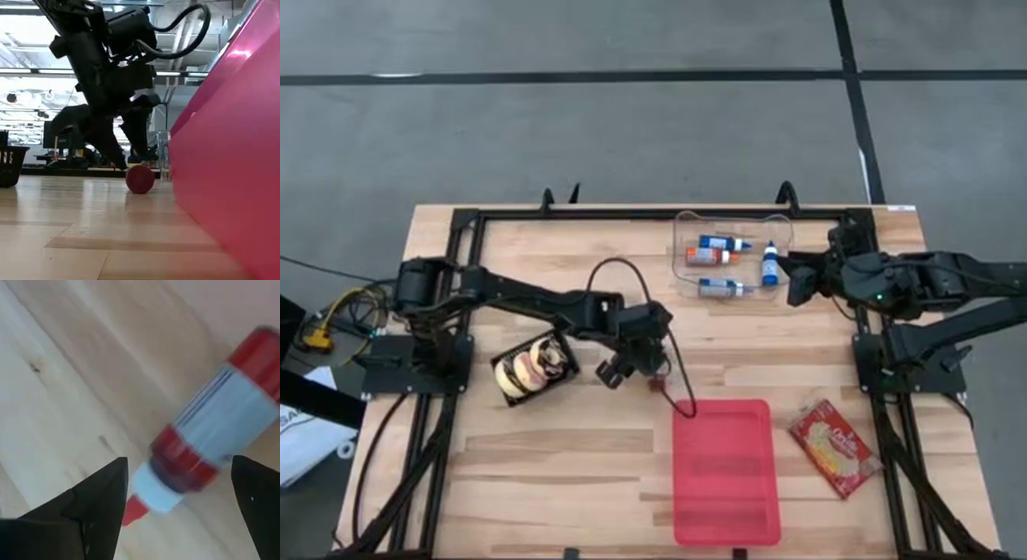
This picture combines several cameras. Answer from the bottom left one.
The in-plane displacement between the gripper axis and the red bottle @ [236, 396] amounts to 2.3cm to the right and 2.8cm up.
Judging by eye, the red bottle @ [236, 396] is 10.9cm from the camera.
